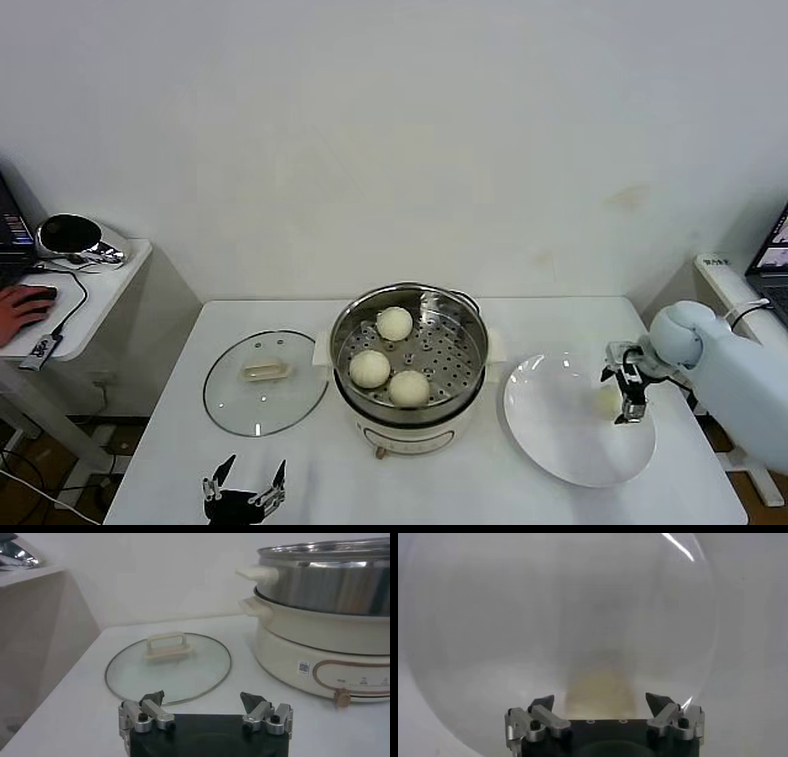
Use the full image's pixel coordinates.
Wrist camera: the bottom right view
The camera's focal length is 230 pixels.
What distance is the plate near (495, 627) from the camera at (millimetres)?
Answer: 224
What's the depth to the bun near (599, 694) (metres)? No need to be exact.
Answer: 0.25
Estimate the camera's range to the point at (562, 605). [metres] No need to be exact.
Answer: 0.24
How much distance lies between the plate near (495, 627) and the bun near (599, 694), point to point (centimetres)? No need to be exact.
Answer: 13
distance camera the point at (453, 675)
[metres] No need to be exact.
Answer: 0.22
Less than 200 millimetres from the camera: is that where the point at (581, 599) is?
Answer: Nope
